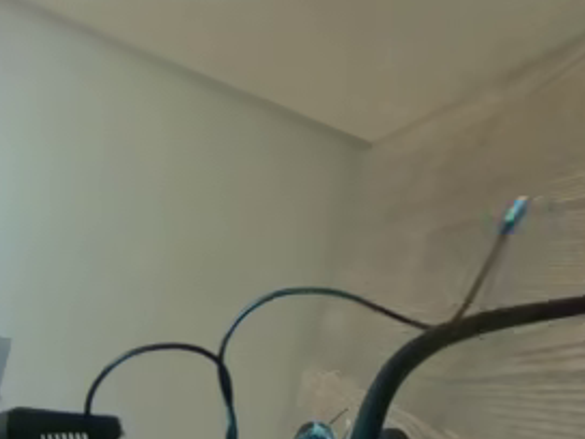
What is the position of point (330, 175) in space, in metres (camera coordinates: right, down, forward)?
(0.071, -0.080, 1.258)

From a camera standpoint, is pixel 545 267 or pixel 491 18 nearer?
pixel 545 267

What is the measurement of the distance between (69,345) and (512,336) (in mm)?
773

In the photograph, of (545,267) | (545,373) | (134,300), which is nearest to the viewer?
(545,373)

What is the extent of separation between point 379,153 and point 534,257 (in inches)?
22.29

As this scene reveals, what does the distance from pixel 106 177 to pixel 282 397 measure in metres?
0.47

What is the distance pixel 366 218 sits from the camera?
3.542 ft

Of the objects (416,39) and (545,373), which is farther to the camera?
(416,39)

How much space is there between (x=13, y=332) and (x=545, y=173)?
852 mm

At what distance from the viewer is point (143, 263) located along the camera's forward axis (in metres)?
1.18

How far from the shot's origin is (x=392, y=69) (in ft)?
2.81

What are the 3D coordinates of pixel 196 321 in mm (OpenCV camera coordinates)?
(-154, 168, 1182)

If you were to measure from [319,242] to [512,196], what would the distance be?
2.040 feet

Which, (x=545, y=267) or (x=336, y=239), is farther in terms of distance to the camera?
(x=336, y=239)

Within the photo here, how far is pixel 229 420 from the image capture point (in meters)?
1.17

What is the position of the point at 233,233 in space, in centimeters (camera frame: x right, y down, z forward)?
(-9.7, 2.3, 121.6)

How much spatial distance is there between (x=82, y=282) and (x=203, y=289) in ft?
0.62

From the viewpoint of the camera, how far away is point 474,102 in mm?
811

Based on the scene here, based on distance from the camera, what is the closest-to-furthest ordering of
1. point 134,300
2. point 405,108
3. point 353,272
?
1. point 405,108
2. point 353,272
3. point 134,300

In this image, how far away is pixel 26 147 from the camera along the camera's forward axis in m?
1.16

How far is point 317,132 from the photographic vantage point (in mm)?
1257

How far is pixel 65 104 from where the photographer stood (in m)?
1.18

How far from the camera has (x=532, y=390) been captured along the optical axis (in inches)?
20.60
